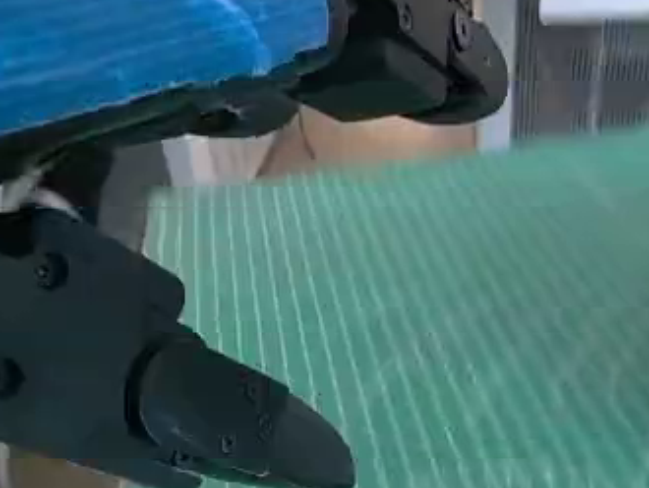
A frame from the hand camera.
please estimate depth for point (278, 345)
34.8 cm or so.
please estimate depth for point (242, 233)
43.5 cm or so.
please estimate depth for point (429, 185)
46.7 cm or so.
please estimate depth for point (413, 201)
45.2 cm or so.
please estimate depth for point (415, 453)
28.7 cm or so.
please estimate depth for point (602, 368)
31.9 cm or so.
